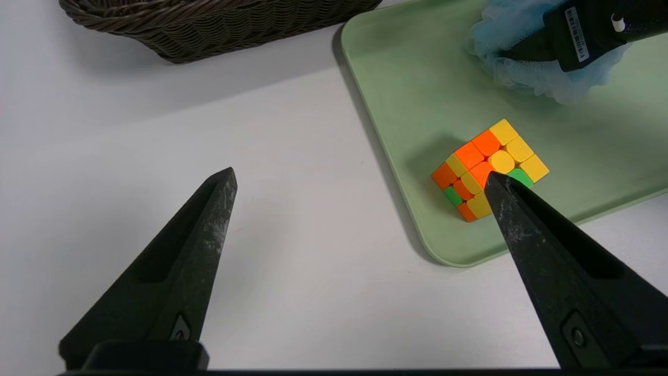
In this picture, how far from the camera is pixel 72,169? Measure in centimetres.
About 30 centimetres.
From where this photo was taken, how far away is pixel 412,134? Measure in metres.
I'd say 0.32 metres.
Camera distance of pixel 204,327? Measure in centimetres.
Approximately 27 centimetres.
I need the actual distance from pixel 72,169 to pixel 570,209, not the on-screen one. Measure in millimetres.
About 455 millimetres apart.
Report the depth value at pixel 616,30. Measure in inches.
9 inches, roughly.
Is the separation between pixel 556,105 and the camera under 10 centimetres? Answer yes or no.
no
